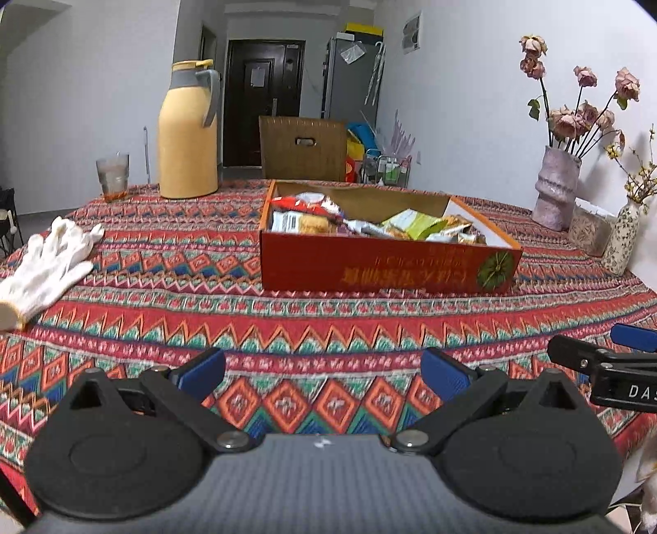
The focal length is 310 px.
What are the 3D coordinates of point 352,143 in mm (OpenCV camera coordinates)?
(267, -1205, 2633)

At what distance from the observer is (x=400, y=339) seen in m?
0.28

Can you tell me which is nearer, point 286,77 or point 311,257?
point 311,257

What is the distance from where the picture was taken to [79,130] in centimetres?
204.1

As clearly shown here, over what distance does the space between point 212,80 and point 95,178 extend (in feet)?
9.26

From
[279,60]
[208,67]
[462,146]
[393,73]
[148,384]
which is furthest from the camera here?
[279,60]

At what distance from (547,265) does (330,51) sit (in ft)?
9.88

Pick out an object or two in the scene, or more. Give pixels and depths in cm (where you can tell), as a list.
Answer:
- desk [288,329]: 27.9 cm
- red cardboard box [386,269]: 32.8 cm
- yellow thermos jug [187,132]: 54.1 cm
- drinking glass [113,175]
- white glove [45,263]

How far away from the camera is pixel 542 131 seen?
0.84 metres

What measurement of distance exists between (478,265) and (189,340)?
32.5 centimetres

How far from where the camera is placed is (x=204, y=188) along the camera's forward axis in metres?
0.62

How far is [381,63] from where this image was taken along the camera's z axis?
2.55 metres

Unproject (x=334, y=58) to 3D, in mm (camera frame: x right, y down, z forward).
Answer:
(106, -2156, 2518)

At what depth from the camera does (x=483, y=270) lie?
0.34 m

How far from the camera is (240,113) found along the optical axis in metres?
4.20

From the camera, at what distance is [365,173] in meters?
2.27

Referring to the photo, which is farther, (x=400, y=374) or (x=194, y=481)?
(x=400, y=374)

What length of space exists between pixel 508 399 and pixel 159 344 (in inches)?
10.23
